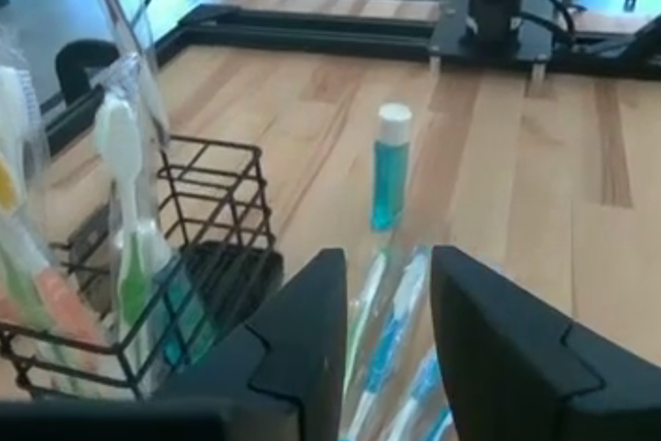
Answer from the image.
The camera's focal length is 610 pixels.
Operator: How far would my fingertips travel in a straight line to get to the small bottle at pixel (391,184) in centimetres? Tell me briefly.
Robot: approx 31 cm
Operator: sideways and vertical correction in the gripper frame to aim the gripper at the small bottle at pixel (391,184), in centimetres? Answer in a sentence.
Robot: You'd move 3 cm to the right and 11 cm down.
